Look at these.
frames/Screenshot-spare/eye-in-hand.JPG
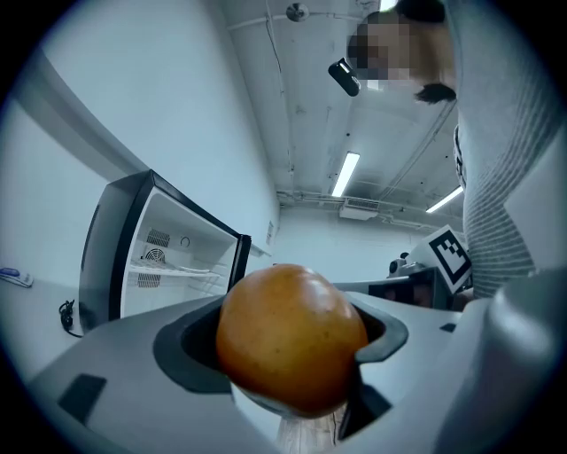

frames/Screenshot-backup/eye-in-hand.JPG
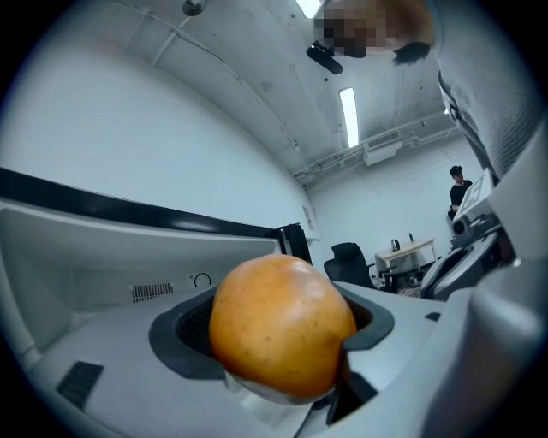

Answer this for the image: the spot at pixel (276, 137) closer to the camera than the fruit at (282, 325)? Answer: no
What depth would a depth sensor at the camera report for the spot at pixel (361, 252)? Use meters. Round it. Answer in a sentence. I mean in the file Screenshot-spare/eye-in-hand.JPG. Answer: The camera is 3.2 meters from the spot at pixel (361, 252).
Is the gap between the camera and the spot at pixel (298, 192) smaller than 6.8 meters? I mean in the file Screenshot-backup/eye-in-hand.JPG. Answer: yes
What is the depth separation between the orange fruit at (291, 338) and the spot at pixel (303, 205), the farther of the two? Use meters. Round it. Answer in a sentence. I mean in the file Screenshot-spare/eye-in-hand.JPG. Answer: It's 3.6 meters farther away.
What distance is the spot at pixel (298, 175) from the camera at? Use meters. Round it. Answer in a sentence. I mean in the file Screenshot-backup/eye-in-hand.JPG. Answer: Its depth is about 2.9 meters.
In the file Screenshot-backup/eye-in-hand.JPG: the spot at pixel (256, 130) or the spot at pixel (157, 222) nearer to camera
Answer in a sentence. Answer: The nearer one is the spot at pixel (157, 222).
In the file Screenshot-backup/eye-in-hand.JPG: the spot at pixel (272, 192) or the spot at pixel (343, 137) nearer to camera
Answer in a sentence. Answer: The nearer one is the spot at pixel (272, 192).
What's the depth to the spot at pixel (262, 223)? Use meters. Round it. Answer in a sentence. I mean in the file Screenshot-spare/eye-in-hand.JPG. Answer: It's about 2.6 meters away.
